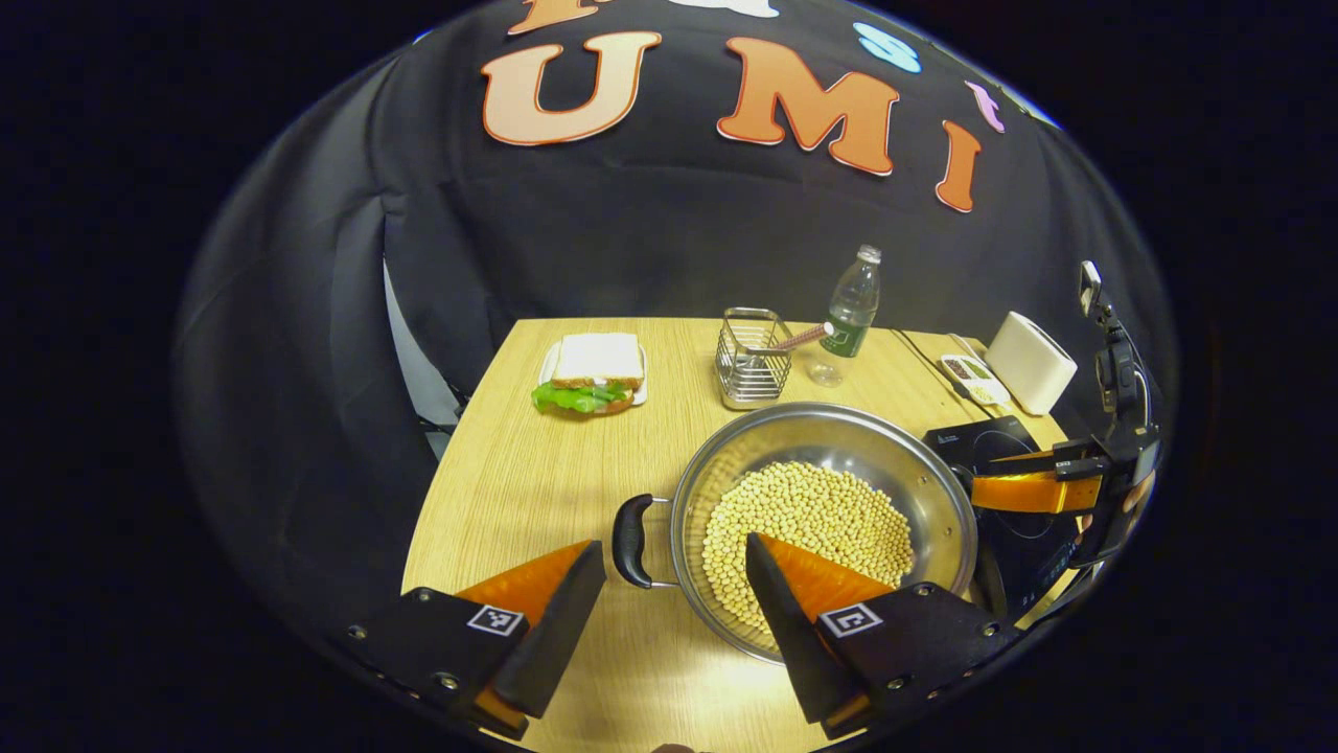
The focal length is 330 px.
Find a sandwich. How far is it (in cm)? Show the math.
Location: (597, 378)
Endpoints: (552, 373), (643, 373)
Span in pixels = 643 - 552 = 91 px
Actual span ~ 9.7 cm
Depth = focal length * actual span / span in pixels = 330 * 9.7 / 91 = 35.2 cm
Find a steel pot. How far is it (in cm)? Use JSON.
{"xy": [829, 435], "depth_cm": 29.9}
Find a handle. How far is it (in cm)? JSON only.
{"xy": [629, 531], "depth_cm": 18.3}
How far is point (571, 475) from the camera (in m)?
0.293
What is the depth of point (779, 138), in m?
0.381
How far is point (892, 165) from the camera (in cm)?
38.6
